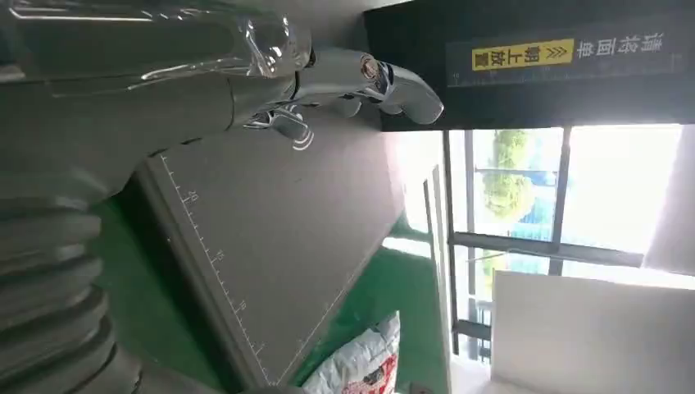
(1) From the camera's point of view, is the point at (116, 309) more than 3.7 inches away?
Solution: Yes.
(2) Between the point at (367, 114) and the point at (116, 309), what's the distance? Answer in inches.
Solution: About 13 inches.
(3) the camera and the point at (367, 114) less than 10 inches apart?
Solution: No.
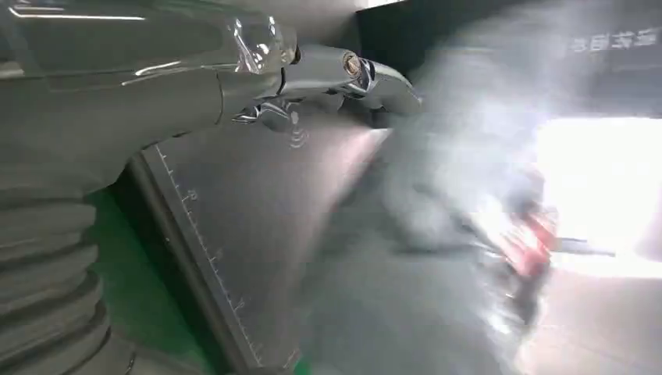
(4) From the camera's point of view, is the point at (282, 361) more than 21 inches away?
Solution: No.
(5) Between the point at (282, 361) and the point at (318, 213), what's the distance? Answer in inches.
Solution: About 5 inches.
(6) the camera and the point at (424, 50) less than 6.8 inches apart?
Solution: No.
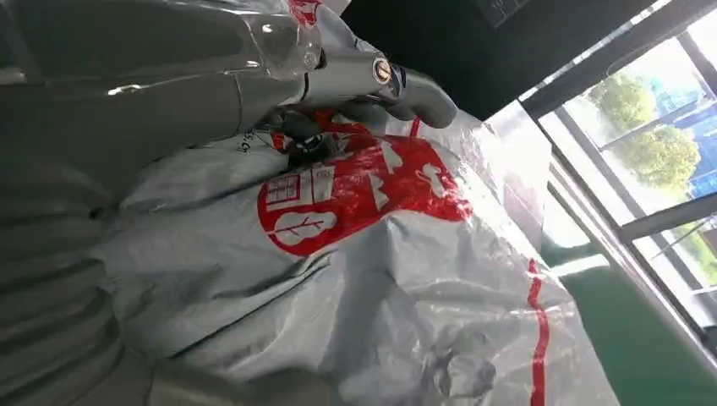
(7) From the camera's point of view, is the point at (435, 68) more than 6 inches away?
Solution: Yes.
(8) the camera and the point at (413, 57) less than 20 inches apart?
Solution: Yes.
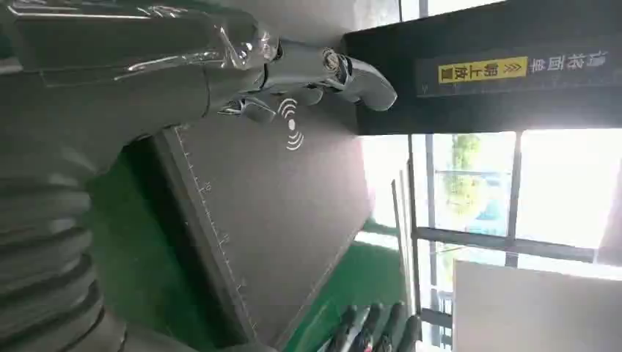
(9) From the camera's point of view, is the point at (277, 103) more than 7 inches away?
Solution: Yes.
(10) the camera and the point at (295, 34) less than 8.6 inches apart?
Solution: No.
